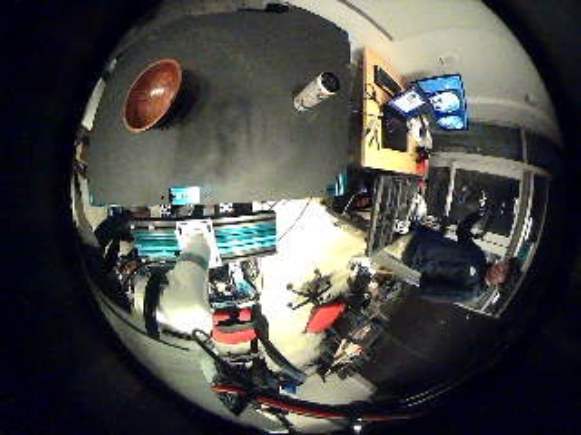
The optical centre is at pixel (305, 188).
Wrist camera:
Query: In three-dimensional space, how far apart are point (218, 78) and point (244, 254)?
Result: 23.9 inches
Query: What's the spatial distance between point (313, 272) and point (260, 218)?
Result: 63.1 inches
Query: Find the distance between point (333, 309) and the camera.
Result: 48.4 inches
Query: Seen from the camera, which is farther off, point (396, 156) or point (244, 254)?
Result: Point (396, 156)
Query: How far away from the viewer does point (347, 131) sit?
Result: 20.8 inches
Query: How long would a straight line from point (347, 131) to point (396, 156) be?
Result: 18.4 inches
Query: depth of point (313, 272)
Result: 67.3 inches
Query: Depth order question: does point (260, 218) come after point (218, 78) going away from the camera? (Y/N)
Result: Y
